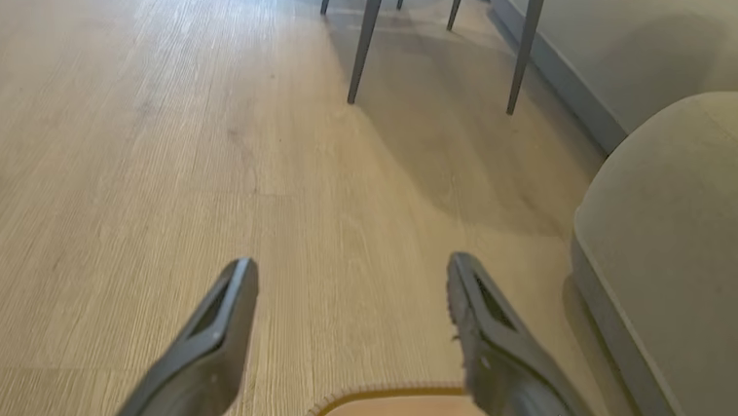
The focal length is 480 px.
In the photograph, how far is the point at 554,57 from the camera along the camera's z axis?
4.012 ft

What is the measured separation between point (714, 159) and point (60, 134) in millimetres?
958

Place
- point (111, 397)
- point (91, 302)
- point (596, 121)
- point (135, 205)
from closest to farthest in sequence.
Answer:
point (111, 397) → point (91, 302) → point (135, 205) → point (596, 121)

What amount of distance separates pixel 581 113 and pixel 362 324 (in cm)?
78.5

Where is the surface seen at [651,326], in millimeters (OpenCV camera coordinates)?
(316, 133, 528)

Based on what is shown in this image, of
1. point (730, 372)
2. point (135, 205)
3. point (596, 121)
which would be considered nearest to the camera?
point (730, 372)

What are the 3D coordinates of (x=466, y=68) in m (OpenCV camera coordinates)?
(0.265, -0.380, 1.295)

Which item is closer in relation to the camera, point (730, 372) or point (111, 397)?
point (730, 372)

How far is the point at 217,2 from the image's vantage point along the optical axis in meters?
1.330

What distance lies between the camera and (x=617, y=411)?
604 mm

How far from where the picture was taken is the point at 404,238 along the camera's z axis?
2.540 ft

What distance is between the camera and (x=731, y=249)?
45.0 cm

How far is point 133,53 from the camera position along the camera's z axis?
1.054m

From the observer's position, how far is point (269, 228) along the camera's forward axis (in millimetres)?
740

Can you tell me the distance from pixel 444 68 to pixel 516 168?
1.373ft

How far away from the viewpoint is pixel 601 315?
0.624m

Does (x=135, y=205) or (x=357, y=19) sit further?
(x=357, y=19)

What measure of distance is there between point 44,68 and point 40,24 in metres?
0.210

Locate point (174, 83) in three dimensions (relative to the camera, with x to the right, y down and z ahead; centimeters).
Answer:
(-40.9, -26.3, 99.5)

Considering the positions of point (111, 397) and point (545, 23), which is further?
point (545, 23)

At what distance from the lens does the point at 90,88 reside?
3.055 feet

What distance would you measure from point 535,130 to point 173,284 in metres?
0.857

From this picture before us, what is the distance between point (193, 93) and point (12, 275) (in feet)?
1.665
